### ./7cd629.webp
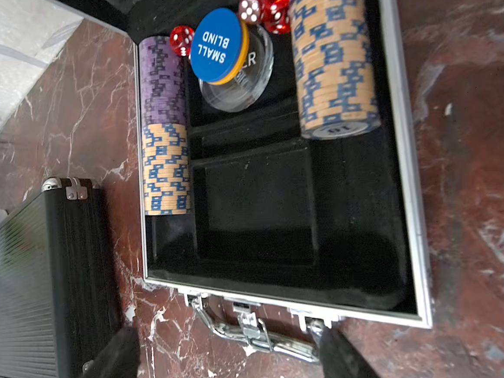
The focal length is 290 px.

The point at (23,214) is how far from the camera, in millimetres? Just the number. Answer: 329
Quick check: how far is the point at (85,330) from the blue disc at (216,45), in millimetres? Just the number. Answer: 281
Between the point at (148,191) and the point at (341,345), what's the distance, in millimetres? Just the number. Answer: 180
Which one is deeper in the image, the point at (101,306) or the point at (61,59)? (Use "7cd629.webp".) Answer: point at (61,59)
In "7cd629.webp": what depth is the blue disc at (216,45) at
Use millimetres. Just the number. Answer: 205
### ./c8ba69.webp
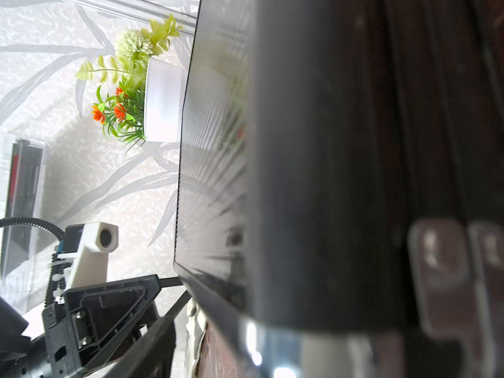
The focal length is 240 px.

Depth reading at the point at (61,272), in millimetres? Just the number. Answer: 279
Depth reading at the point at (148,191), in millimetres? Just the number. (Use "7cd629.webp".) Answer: 225
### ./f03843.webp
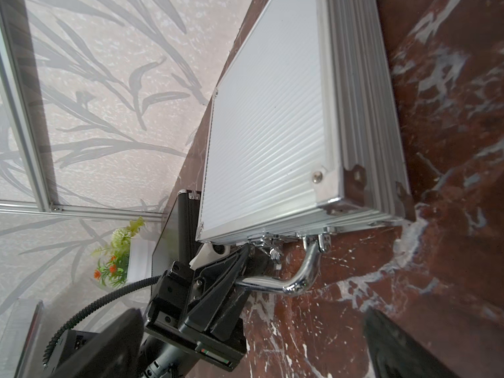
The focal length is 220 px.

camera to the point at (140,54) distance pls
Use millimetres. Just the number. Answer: 479
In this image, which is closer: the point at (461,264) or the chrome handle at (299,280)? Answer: point at (461,264)
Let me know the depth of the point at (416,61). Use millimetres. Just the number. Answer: 157
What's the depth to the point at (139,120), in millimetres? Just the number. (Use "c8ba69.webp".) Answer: 402
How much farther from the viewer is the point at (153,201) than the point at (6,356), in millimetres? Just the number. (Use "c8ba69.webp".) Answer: 376
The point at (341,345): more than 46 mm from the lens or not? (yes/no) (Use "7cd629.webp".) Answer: Yes
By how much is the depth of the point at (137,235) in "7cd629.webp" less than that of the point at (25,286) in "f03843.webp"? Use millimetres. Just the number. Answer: 380
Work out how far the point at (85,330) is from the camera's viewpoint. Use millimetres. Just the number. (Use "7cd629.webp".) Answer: 286
